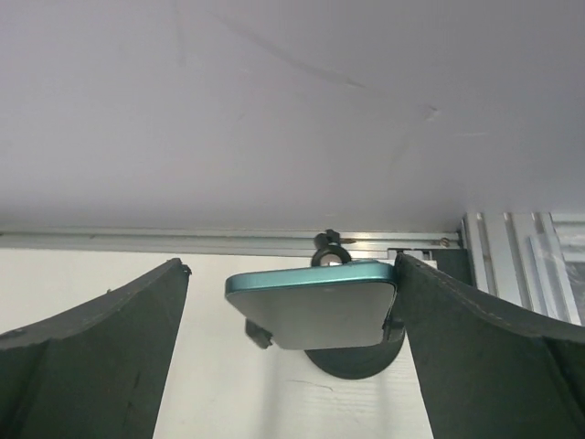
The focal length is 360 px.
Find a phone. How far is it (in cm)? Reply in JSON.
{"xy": [330, 306], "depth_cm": 15.6}
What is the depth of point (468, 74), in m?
0.240
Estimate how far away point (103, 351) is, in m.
0.085
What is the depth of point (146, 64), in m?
0.257
